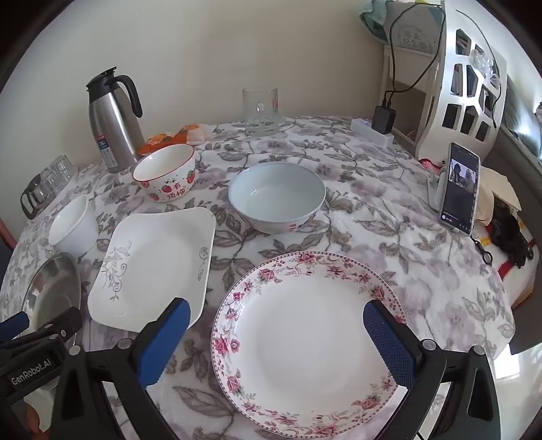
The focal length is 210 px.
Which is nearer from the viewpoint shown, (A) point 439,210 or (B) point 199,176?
(A) point 439,210

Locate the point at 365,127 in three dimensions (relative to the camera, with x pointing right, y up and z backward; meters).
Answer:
(0.230, 0.284, -0.438)

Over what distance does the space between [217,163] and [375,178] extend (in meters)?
0.300

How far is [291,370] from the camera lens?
16.4 centimetres

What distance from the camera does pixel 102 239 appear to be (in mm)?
273

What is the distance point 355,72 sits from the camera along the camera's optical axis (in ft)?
1.526

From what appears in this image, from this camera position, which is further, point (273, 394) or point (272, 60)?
point (272, 60)

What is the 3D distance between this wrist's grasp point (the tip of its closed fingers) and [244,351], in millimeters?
88

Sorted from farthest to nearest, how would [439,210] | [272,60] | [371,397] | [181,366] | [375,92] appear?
1. [375,92]
2. [272,60]
3. [439,210]
4. [181,366]
5. [371,397]

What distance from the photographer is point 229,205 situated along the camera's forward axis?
30.4 centimetres

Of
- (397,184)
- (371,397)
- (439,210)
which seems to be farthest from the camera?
(397,184)

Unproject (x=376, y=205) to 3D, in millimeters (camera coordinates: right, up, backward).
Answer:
(157, 52, -295)

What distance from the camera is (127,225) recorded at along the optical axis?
253 mm

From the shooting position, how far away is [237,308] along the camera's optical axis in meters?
0.193

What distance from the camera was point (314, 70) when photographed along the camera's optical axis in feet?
1.519

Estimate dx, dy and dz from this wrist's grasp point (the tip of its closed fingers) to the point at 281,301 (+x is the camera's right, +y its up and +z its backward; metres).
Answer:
(0.006, -0.027, -0.078)

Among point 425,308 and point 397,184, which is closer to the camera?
point 425,308

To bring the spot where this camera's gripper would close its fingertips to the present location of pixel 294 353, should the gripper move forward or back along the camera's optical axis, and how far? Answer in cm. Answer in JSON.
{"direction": "forward", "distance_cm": 4.4}

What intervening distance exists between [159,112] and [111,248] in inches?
18.92

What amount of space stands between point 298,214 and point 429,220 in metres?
0.222

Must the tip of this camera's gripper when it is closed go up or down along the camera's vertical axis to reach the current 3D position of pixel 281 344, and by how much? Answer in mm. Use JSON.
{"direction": "down", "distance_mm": 64}

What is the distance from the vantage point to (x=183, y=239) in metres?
0.257

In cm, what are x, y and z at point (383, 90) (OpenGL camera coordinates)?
(35.2, 48.3, -48.1)

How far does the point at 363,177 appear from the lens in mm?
335

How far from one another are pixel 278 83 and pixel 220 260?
54.4cm

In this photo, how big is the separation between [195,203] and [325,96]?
53.1 cm

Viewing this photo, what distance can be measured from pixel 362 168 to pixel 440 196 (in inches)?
6.31
